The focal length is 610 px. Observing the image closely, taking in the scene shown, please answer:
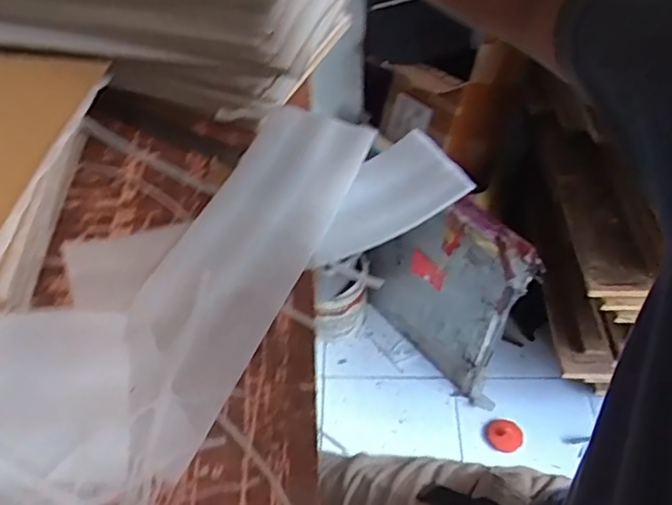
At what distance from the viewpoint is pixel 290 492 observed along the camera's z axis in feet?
1.289

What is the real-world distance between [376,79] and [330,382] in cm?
69.9

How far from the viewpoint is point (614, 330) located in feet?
3.220

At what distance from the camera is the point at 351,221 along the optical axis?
0.549m

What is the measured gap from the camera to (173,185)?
1.890 ft

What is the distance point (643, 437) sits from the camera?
1.023 ft

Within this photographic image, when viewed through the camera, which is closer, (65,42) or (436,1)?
(436,1)

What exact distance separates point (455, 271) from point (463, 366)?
0.846 ft

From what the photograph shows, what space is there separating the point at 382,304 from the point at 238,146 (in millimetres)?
955

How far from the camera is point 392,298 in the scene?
1.481 metres

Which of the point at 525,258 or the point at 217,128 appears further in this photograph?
the point at 525,258

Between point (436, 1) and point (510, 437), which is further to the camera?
point (510, 437)

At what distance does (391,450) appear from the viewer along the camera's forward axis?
4.423 feet

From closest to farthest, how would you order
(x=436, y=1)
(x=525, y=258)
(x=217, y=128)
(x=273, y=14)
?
(x=436, y=1) → (x=273, y=14) → (x=217, y=128) → (x=525, y=258)

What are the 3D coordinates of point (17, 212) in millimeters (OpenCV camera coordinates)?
(-235, -29, 452)

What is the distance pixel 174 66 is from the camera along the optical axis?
23.39 inches

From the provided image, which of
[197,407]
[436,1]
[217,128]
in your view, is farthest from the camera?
[217,128]

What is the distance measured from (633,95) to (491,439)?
113.7 cm

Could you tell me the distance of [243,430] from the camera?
16.62 inches

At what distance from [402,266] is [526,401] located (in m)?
0.414

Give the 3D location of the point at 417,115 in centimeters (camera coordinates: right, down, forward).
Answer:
(16.7, -28.1, 125.3)

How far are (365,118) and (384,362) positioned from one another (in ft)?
1.901

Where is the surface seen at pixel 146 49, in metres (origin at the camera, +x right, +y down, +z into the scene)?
(-0.182, -0.194, 0.587)
